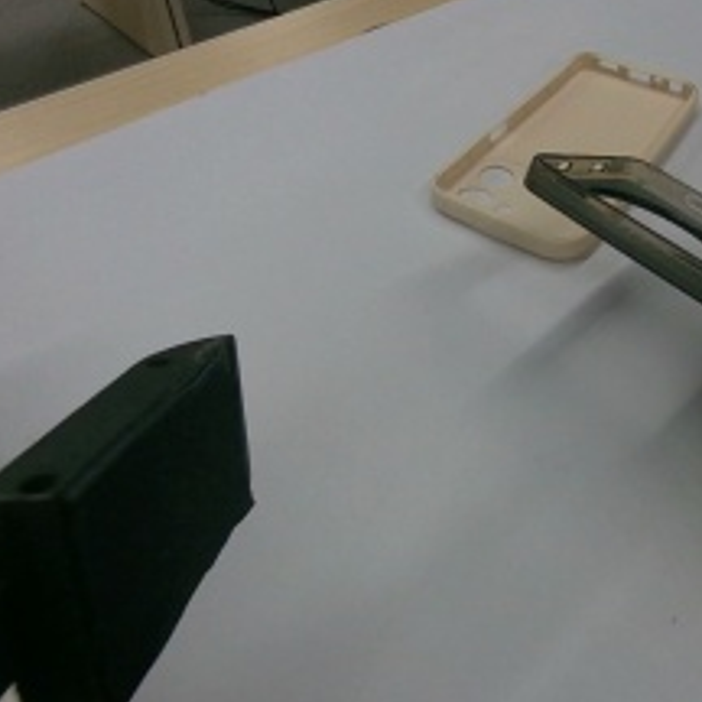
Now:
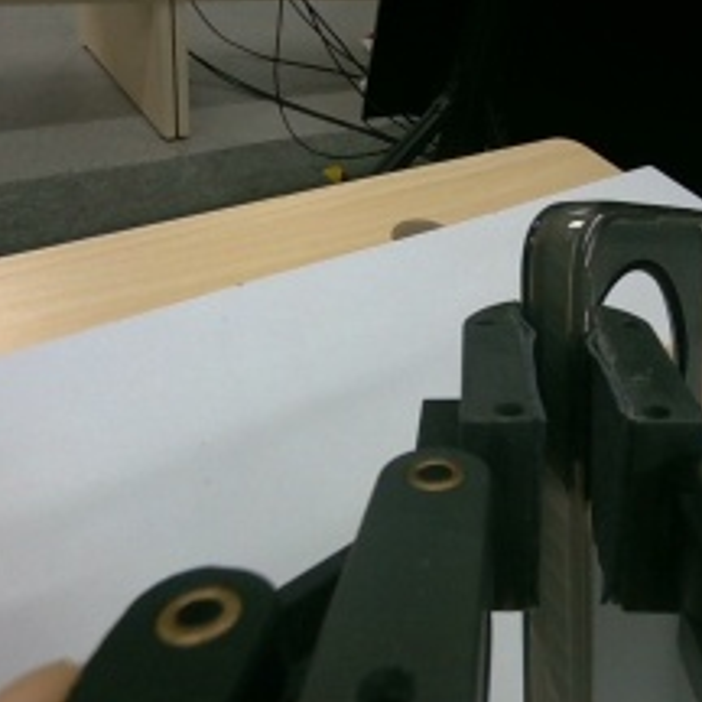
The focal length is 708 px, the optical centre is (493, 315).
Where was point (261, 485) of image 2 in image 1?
[240, 246]
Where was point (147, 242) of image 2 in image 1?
[117, 84]
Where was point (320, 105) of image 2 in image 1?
hidden
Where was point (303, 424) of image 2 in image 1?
[277, 193]
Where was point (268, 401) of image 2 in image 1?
[240, 181]
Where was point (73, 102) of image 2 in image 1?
[82, 57]
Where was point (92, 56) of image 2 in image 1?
[90, 10]
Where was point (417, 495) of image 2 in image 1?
on the gripper
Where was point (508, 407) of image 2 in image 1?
on the gripper
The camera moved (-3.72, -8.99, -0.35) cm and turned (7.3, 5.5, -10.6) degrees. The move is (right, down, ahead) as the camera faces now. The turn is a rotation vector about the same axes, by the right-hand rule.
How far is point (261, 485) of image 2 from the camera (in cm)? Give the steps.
In image 1: (240, 246)
Lens distortion: small
With the camera's turn undone = (240, 246) rotated by (-7.3, -5.5, 10.6) degrees = (173, 282)
Disparity in y = 282 − 485 = -203 px
Pixels from centre = 282 − 315 = -33 px
Depth = (focal length × move down − pixels from centre × move ahead) ÷ disparity = (708 × (-8.99) − (-33) × (-0.35)) ÷ (-203) = (-6364.92 − 11.55) ÷ (-203) = -6376.47 ÷ (-203) = 31.4 cm
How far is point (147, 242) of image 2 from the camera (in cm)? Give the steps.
In image 1: (117, 84)
Lens distortion: small
With the camera's turn undone = (117, 84) rotated by (-7.3, -5.5, 10.6) degrees = (85, 99)
Disparity in y = 99 − 242 = -143 px
Pixels from centre = 99 − 315 = -216 px
Depth = (focal length × move down − pixels from centre × move ahead) ÷ disparity = (708 × (-8.99) − (-216) × (-0.35)) ÷ (-143) = (-6364.92 − 75.6) ÷ (-143) = -6440.52 ÷ (-143) = 45.0 cm
